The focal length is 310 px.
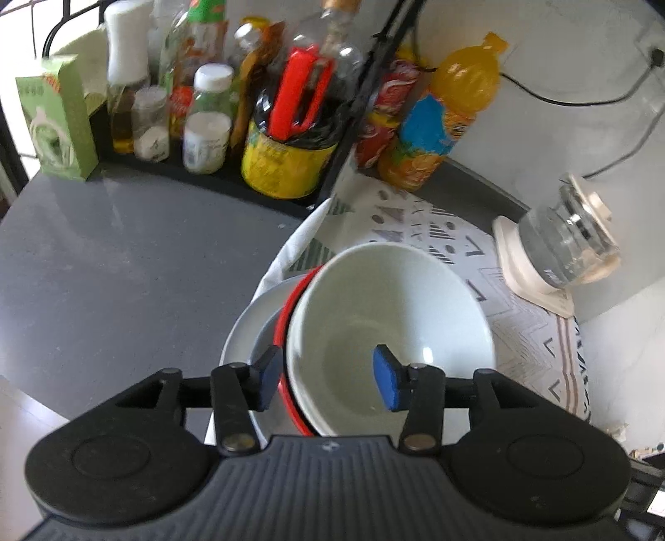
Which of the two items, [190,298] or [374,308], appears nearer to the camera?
[374,308]

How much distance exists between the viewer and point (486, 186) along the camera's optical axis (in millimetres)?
494

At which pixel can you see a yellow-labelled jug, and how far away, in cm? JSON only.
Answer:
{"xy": [287, 162], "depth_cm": 29.5}

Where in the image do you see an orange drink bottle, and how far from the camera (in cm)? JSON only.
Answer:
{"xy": [441, 129], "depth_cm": 34.8}

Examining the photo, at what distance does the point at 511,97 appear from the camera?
35.2 centimetres

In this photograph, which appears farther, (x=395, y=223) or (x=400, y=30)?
(x=395, y=223)

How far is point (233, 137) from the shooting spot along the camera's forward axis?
1.057 ft

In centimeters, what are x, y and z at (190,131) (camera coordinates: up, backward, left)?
(16.2, -29.1, 15.3)

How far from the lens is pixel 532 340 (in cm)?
41.5

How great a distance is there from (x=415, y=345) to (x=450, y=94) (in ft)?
0.983

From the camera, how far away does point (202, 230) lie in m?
0.318

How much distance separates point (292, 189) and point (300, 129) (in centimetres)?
7.1

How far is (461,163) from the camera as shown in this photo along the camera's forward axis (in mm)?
484

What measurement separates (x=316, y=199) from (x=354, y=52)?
0.164 m

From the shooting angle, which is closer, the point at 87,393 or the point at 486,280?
the point at 87,393

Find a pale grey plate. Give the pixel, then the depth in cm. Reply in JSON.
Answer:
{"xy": [241, 333], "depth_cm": 23.8}

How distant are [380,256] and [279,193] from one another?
0.168 m

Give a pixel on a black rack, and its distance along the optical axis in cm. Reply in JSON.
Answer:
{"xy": [233, 175], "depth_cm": 34.6}

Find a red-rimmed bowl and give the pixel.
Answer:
(287, 316)

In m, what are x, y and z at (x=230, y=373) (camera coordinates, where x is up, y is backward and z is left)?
(-0.030, -0.092, 0.032)

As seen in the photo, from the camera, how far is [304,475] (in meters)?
0.050

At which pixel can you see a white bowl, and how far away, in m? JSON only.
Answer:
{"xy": [391, 316], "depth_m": 0.245}

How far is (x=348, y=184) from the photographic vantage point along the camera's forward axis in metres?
0.411
